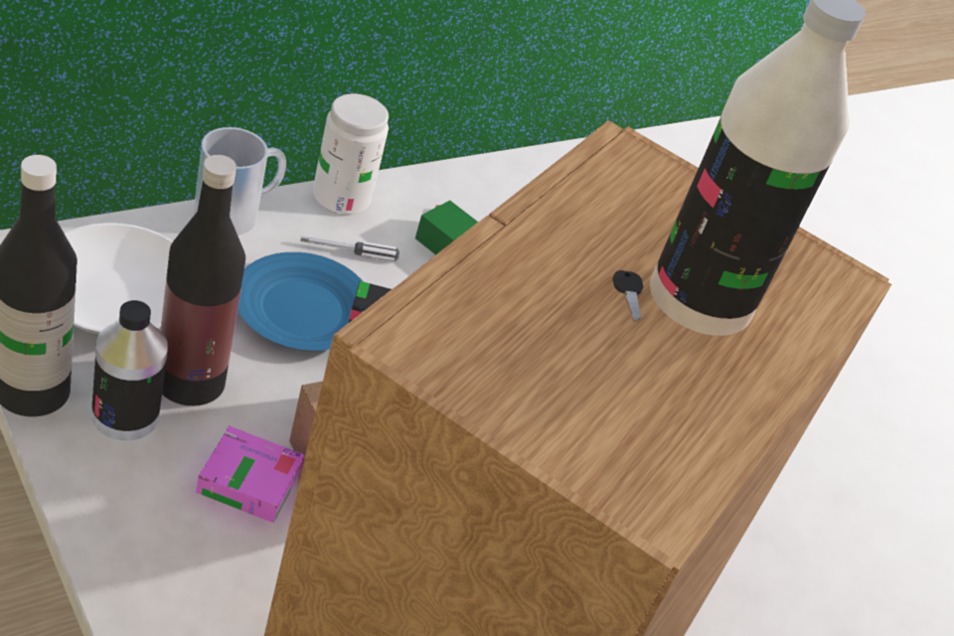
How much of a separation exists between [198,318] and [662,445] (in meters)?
0.730

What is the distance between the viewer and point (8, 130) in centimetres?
196.1

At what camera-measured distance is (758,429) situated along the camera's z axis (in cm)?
82.2

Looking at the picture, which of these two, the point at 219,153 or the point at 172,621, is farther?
the point at 219,153

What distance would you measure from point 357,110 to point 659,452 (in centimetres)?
101.3

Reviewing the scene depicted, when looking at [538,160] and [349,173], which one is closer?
[349,173]

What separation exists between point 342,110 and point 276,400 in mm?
389

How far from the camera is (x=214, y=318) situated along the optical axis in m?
1.415

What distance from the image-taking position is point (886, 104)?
2316 mm

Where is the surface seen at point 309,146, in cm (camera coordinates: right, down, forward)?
(-27.3, -27.9, 227.4)

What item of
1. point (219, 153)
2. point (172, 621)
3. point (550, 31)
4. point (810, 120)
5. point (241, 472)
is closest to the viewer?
point (810, 120)

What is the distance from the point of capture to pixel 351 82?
222.1cm

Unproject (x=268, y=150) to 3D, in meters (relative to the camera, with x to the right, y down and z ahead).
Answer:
(-0.253, -0.203, 1.695)

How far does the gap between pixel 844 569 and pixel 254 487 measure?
25.84 inches

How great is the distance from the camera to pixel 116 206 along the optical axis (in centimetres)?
215.9

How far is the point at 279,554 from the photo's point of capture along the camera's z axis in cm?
138.9

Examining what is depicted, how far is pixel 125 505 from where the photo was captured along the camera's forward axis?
1.388m
